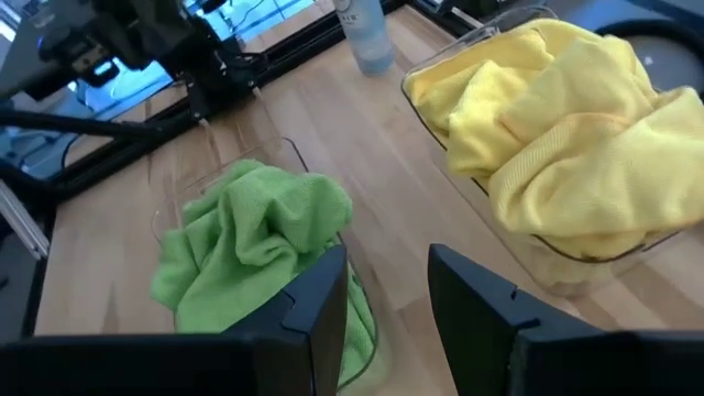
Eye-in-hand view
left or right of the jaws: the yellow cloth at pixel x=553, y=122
right
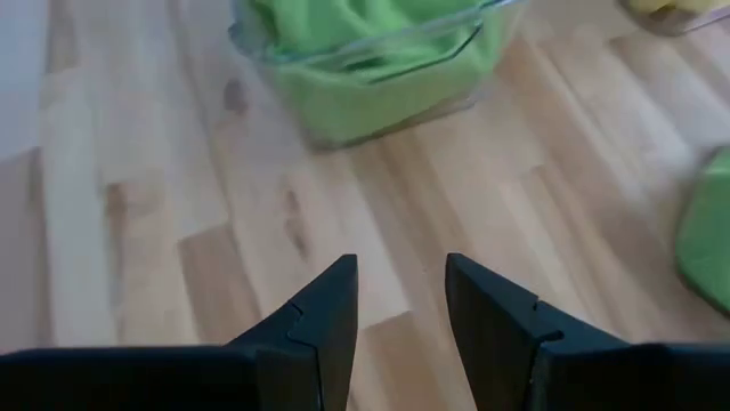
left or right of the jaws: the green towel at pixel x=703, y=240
right
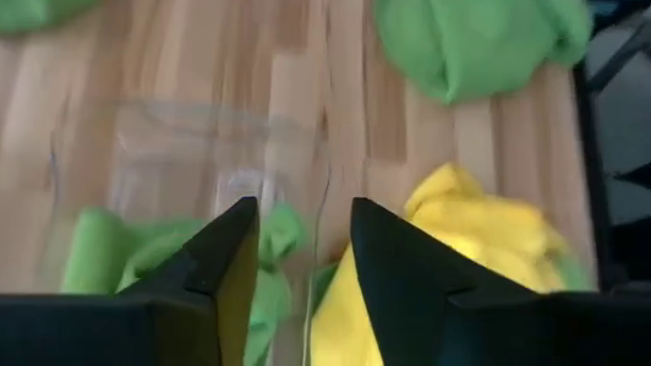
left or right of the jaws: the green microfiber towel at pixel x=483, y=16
right
